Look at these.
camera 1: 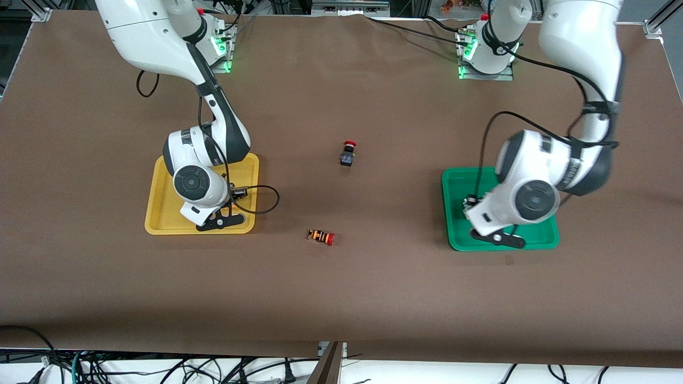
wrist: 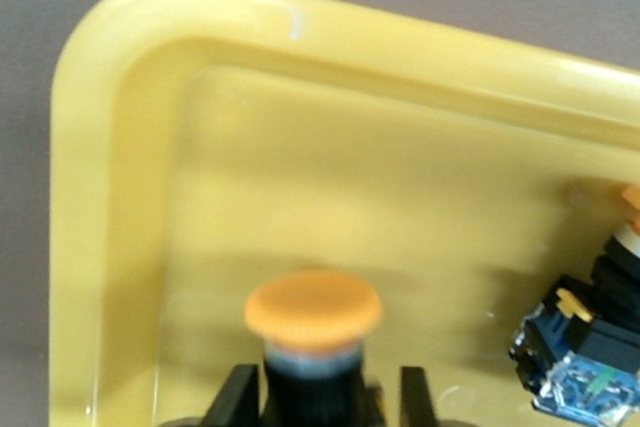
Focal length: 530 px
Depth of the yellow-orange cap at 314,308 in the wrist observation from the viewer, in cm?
15.5

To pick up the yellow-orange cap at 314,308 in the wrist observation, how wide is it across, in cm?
4.1

